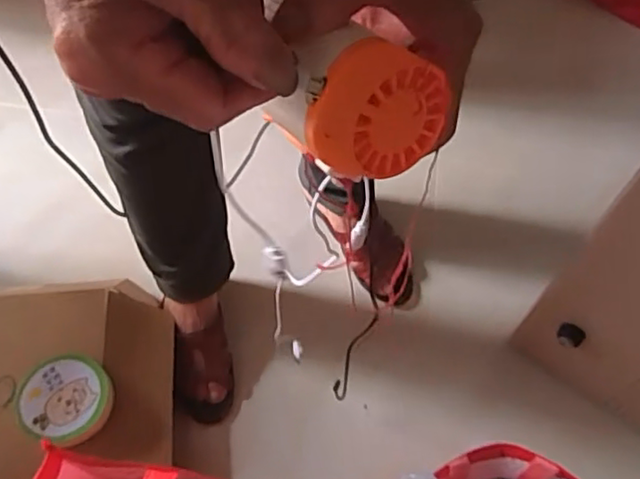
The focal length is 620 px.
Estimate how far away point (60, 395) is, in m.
0.660
